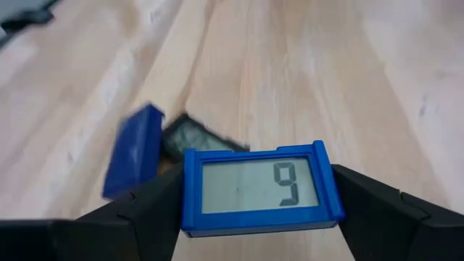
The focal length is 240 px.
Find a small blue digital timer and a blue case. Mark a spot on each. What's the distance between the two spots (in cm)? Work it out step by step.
Small blue digital timer: at (257, 191), depth ≈ 9.3 cm
Blue case: at (321, 216), depth ≈ 8.6 cm
Gap in the image plane ≈ 2.4 cm
Depth gap = 9.3 - 8.6 = 0.7 cm
Total distance = √(gap in the image plane² + depth gap²) = √(2.4² + 0.7²) = 2.5 cm
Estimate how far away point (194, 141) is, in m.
0.17
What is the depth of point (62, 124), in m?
0.20
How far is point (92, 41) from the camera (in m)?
0.28
